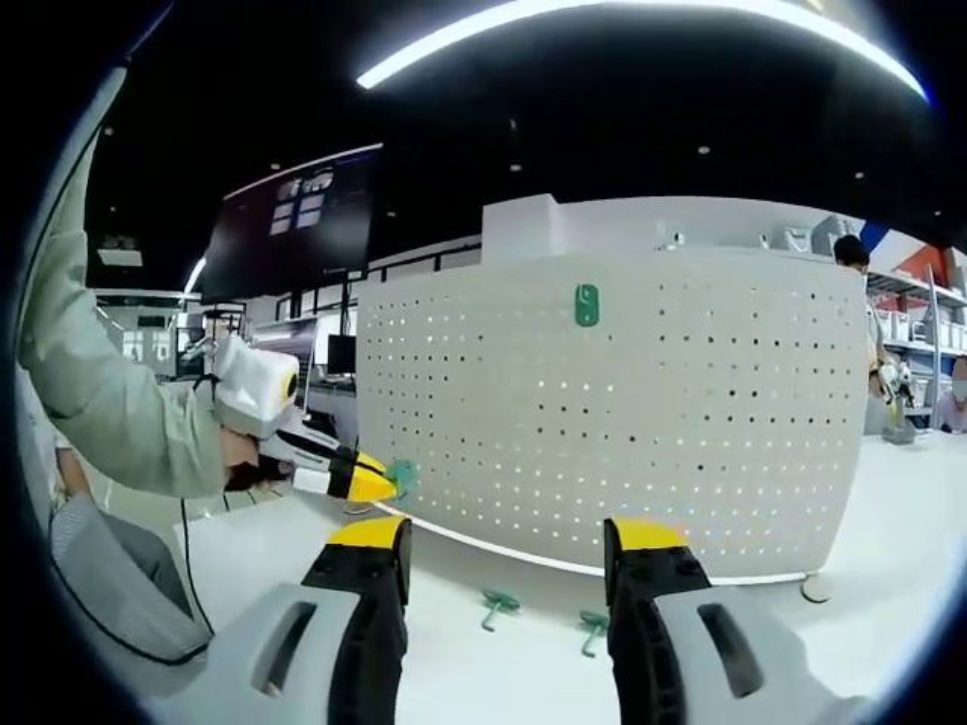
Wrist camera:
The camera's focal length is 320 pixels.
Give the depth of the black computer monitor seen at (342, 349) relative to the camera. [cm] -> Around 262.8 centimeters.
